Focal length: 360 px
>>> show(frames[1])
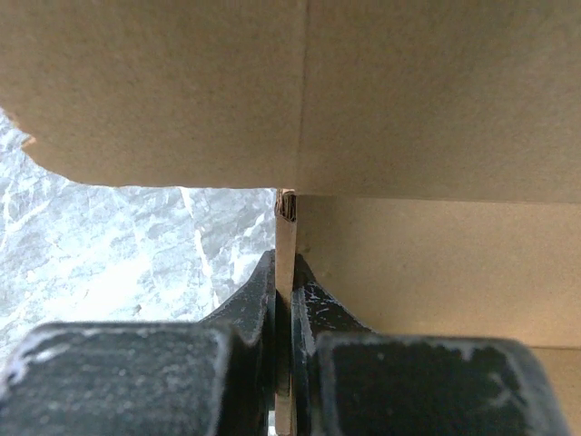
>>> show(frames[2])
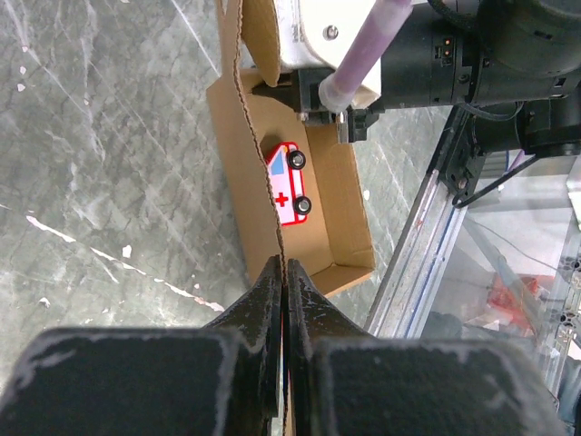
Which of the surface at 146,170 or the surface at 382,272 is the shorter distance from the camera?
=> the surface at 146,170
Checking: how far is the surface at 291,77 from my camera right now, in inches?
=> approx. 5.5 inches
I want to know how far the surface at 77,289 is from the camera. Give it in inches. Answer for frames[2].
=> approx. 9.4 inches
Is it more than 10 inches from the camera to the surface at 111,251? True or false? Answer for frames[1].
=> false
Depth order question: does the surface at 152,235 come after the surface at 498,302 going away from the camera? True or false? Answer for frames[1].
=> true
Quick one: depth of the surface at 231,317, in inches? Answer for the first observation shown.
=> approx. 3.3 inches
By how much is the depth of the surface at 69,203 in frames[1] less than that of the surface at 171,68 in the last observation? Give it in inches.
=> 1.5 inches
